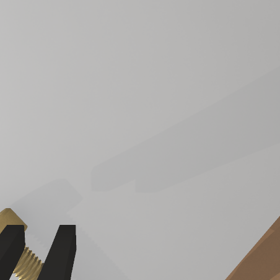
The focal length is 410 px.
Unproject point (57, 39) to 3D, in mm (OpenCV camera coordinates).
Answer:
(-33, -39, 158)

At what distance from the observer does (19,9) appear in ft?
0.511

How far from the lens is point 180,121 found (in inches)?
6.50

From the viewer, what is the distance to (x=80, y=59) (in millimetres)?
160

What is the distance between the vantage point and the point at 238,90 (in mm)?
163

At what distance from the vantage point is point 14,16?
156 mm

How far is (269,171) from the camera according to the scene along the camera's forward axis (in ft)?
0.557

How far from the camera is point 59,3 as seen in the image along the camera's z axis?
15.5 cm

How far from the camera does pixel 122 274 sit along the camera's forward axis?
0.590 ft

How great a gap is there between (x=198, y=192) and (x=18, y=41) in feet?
0.313

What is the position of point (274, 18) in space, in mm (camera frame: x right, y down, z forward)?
(51, -46, 157)

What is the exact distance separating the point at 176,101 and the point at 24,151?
66 millimetres

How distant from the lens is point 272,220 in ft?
0.572

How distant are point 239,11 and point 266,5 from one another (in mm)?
10

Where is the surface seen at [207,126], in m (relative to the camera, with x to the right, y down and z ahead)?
(0.027, -0.006, 0.166)
